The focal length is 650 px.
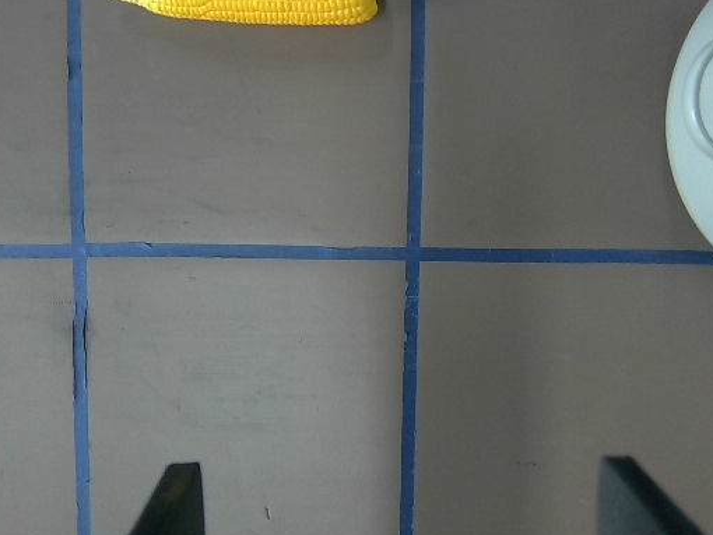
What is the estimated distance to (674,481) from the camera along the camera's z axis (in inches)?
18.73

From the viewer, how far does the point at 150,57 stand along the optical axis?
0.444 meters

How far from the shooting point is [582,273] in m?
0.458

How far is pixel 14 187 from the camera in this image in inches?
17.95

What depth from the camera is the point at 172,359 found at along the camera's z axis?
1.541 ft

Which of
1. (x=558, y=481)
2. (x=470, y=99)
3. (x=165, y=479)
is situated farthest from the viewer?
(x=558, y=481)

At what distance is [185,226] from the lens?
45.8 centimetres

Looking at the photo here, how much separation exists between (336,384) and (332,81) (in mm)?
215

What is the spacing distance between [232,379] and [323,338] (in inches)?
2.86

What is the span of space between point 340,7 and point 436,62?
0.261 ft

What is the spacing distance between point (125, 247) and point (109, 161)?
0.062m

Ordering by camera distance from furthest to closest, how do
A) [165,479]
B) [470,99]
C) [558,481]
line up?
[558,481] → [470,99] → [165,479]

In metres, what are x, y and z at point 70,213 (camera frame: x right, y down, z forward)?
(-0.204, -0.039, 0.458)

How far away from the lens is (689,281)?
457 mm

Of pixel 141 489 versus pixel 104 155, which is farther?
pixel 141 489

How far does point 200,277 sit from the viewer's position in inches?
18.19

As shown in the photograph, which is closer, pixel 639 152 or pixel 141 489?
pixel 639 152

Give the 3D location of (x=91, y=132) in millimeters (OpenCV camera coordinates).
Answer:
(-187, -96, 451)

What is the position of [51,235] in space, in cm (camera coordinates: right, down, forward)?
(-21.9, -2.3, 46.0)

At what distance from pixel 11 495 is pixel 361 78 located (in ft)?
1.312

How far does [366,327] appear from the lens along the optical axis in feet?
1.524

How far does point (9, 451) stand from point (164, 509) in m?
0.428

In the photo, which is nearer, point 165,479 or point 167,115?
point 165,479
